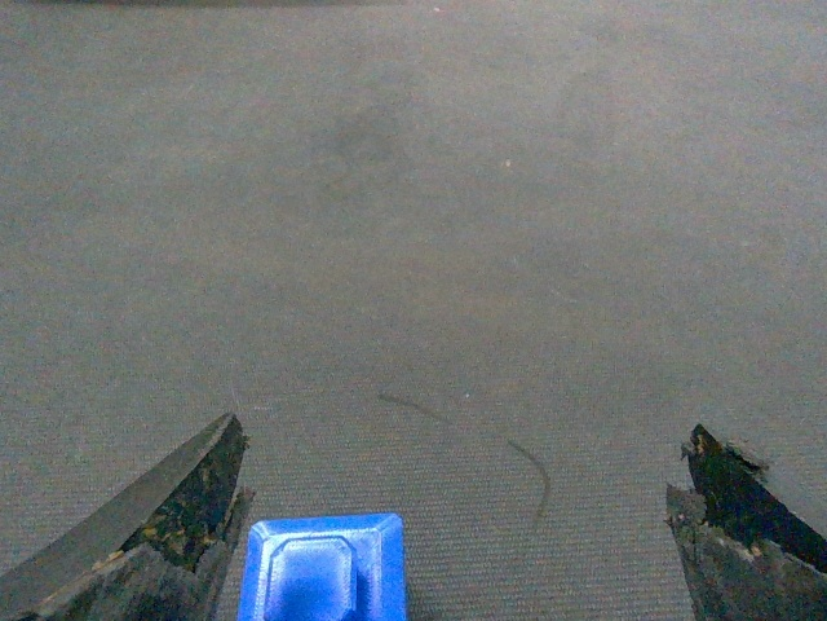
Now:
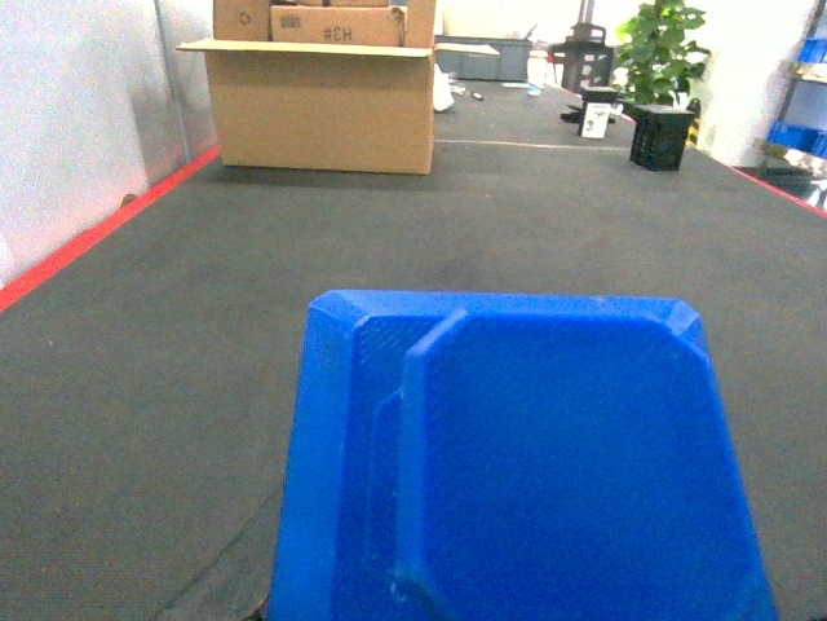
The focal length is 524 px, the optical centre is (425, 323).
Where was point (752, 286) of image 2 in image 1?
out of view
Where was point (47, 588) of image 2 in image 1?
out of view
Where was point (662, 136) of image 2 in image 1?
out of view
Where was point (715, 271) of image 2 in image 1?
[767, 111]
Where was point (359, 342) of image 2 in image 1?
moved
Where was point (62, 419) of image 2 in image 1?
out of view
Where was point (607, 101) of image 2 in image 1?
out of view
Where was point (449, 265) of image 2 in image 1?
[357, 121]
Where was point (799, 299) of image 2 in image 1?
out of view
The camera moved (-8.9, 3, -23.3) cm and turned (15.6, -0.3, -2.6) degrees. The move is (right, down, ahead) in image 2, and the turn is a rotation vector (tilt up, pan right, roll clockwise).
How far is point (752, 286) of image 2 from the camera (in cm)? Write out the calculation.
In image 1: out of view, so can't triangulate
Depth ~ 72.7 cm
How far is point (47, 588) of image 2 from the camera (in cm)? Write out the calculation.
In image 1: out of view, so can't triangulate
Depth ~ 32.2 cm
